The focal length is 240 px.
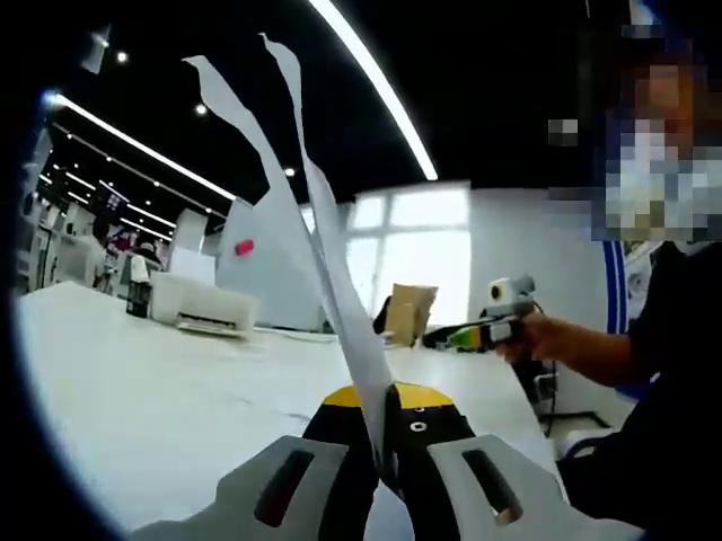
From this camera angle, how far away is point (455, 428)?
2.41 inches

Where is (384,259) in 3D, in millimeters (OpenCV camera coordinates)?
(41, -150, 3011)

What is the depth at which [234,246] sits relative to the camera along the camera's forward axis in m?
1.023

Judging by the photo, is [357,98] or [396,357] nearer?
[396,357]

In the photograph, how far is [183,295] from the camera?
0.533m

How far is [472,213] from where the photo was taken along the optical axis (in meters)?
2.648

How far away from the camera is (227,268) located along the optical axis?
991 mm

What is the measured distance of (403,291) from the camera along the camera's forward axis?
70.49 inches

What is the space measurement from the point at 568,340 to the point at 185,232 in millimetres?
6216

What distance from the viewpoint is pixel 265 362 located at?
478mm

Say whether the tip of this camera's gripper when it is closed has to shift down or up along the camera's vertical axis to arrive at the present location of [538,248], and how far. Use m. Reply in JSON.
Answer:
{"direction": "up", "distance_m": 0.303}

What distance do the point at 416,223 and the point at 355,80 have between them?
187.4 cm

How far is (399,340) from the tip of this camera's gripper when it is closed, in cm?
164.1

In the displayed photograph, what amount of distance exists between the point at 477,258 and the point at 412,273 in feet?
2.573

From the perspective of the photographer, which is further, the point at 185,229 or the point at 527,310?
the point at 185,229

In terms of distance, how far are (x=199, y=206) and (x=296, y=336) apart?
5.435 meters

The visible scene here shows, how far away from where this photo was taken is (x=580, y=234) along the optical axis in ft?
6.353

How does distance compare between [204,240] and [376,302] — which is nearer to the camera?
[376,302]

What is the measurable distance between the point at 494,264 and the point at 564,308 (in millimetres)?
935

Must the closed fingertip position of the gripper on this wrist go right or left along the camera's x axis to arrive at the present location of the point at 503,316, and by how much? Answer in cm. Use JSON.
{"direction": "right", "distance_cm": 20.5}

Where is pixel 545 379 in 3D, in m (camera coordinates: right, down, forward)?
(1.269, 0.831, 1.370)

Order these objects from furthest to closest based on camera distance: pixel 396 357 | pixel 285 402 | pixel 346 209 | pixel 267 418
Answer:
pixel 346 209
pixel 396 357
pixel 285 402
pixel 267 418

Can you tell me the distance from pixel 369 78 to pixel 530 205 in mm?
2188

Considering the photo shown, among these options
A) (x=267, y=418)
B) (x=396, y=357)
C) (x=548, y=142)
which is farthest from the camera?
(x=548, y=142)

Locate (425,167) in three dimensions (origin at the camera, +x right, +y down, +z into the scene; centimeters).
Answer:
(49.2, -114.1, 239.7)

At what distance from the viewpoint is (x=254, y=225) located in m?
1.134

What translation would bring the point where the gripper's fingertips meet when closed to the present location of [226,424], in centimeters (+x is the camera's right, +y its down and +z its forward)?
(-15.9, 10.9, 4.6)
